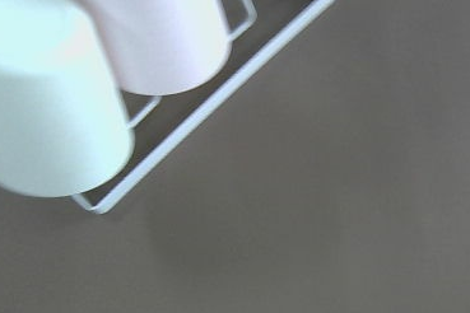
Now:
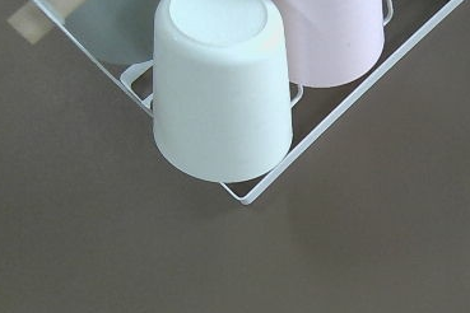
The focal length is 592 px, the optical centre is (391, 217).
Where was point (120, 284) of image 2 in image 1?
out of view
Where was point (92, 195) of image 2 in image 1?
out of view
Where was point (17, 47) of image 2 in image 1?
out of view
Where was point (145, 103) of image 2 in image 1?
out of view
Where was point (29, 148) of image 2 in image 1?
out of view
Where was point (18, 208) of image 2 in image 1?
out of view
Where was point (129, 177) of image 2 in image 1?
out of view
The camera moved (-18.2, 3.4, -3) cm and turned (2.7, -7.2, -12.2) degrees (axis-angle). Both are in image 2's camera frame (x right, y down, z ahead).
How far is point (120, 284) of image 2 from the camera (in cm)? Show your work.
In image 1: out of view, so can't triangulate
Depth ≈ 36.2 cm
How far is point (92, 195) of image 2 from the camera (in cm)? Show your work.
In image 1: out of view, so can't triangulate
Depth ≈ 37.3 cm
